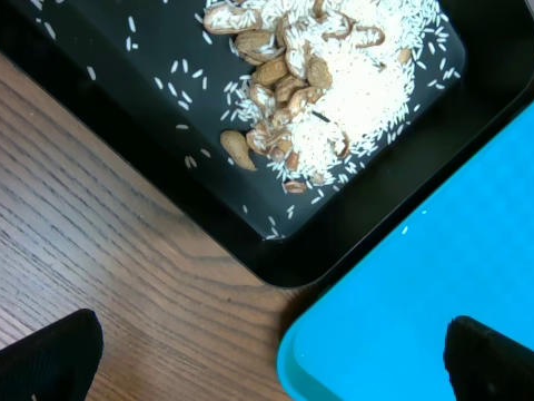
to get to the black tray at pixel (131, 115), which way does the gripper go and how far on each axis Answer: Left: 7.3 cm; up: 3.1 cm; forward: 11.4 cm.
Compared with the jaws, is the teal tray at pixel (502, 255) on the left or the right? Answer: Right.
What distance along the pointing axis separates the jaws from the teal tray at pixel (502, 255)? Answer: 15.1 cm.
